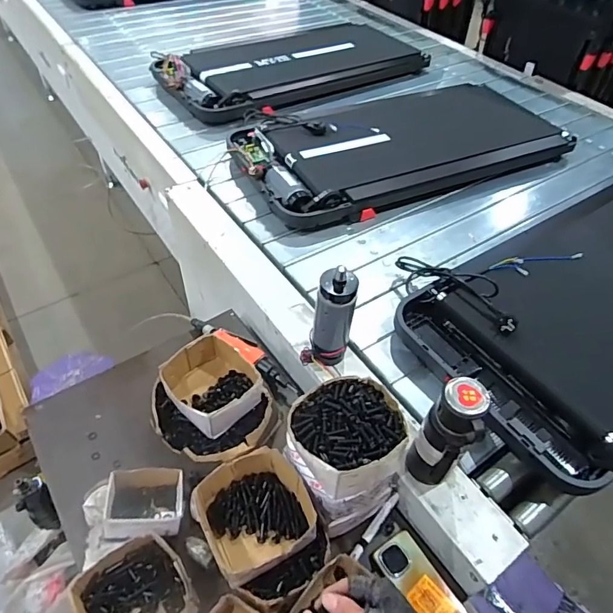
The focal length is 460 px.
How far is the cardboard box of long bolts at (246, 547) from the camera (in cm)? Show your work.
Edge pixels: (223, 464), (275, 566)
True size ≈ 17.3 cm
Size in the image = √((275 − 223)² + (566 − 464)²) = 114 px
Depth = focal length × true size / size in the image = 460 × 17.3 / 114 = 69.8 cm
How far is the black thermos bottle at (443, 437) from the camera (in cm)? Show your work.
Edge pixels: (481, 383), (419, 482)
True size ≈ 18.1 cm
Size in the image = √((481 − 419)² + (482 − 383)²) = 117 px
Depth = focal length × true size / size in the image = 460 × 18.1 / 117 = 71.2 cm
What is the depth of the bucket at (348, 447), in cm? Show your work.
Edge pixels: (318, 385), (381, 507)
True size ≈ 21.9 cm
Size in the image = √((381 − 318)² + (507 − 385)²) = 137 px
Depth = focal length × true size / size in the image = 460 × 21.9 / 137 = 73.5 cm
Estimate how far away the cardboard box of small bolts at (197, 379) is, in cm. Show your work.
Edge pixels: (182, 347), (241, 418)
True size ≈ 17.2 cm
Size in the image = √((241 − 182)² + (418 − 347)²) = 92 px
Depth = focal length × true size / size in the image = 460 × 17.2 / 92 = 86.0 cm
